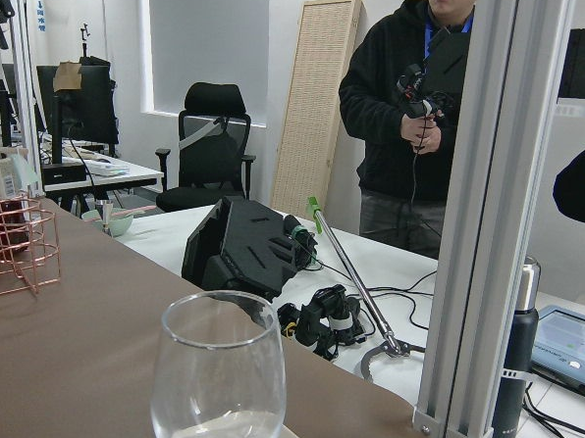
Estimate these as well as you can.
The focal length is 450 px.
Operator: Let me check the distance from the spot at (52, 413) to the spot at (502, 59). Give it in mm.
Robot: 515
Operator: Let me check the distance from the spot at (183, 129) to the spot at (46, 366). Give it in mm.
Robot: 2890
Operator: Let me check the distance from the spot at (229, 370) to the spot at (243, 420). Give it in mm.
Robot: 30
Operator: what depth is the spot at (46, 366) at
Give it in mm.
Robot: 524
